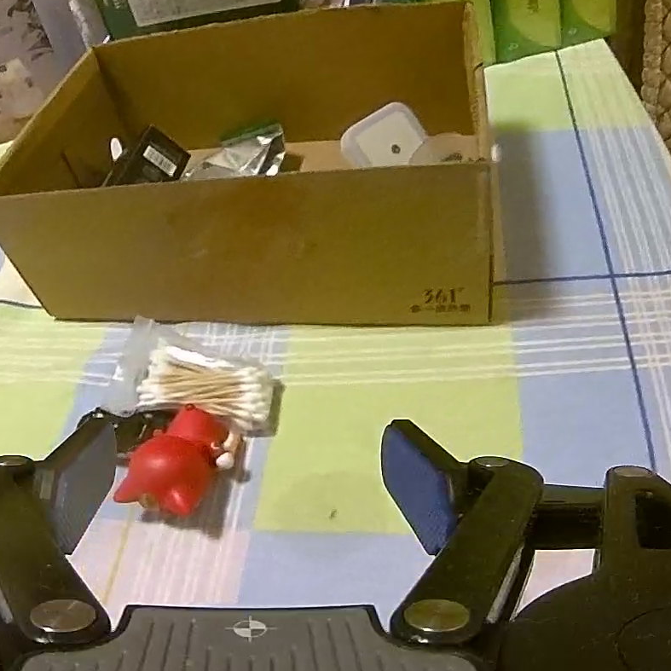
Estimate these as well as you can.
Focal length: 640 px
[request] To move the red toy toward the frame edge it is already nearest, should the wrist yaw right or left?
[reply] Right.
[request] If a spotlight crossed the photo starting at the right edge, would it light the red toy before or after lighting the centre?
[reply] After.
